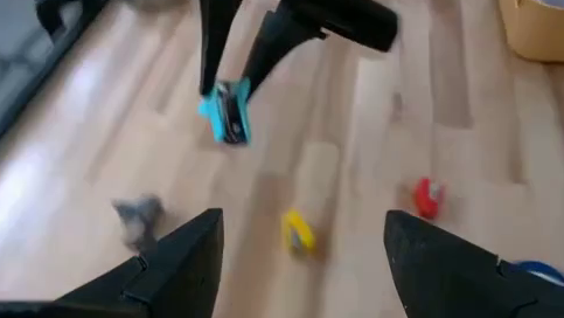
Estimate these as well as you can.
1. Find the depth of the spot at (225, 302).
33.7 cm
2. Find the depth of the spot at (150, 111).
47.9 cm
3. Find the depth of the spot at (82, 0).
62.1 cm
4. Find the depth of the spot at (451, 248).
8.0 cm
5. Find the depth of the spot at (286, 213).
38.4 cm
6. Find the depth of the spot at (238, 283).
34.6 cm
